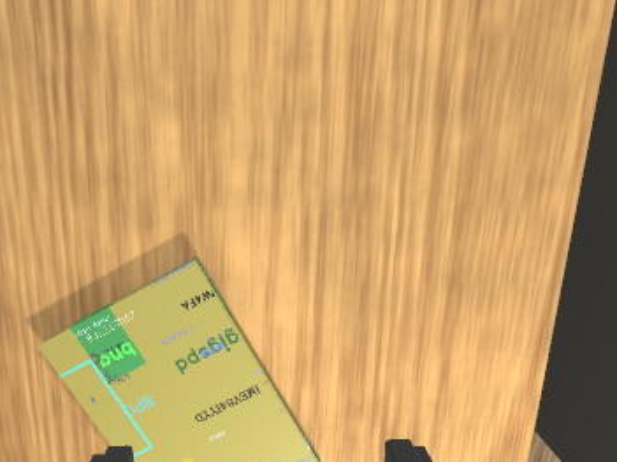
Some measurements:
spatial distance the book at (183, 397) to the spot at pixel (118, 355):
0.058 meters.
camera depth of the spot at pixel (417, 148):
0.386 meters.
the spot at pixel (517, 371) depth:
0.430 meters.
distance camera to the book at (183, 397):
0.398 meters.
true distance the spot at pixel (417, 148) to the spot at pixel (517, 371):
0.190 meters.
sensor-to-spot at pixel (27, 350) distance:
0.390 meters.
true distance the spot at pixel (27, 350) to the spot at pixel (347, 146):
0.276 meters.
the spot at pixel (282, 30) depth:
0.361 meters.
